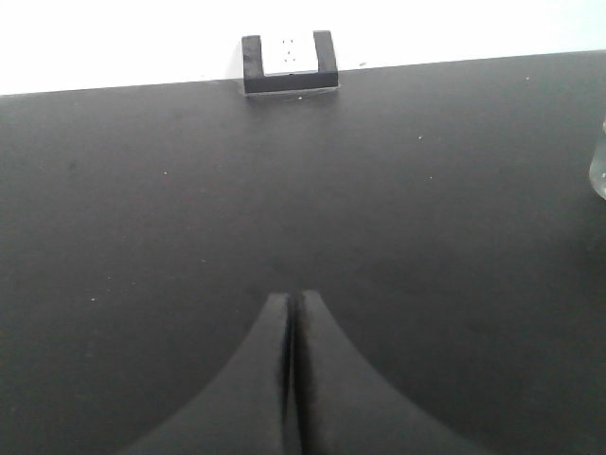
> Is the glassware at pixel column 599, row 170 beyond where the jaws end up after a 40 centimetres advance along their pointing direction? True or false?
False
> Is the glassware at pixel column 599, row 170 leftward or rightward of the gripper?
Right
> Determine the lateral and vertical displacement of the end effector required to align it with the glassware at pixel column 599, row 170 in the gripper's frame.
Right: 26.7 centimetres, down: 4.8 centimetres
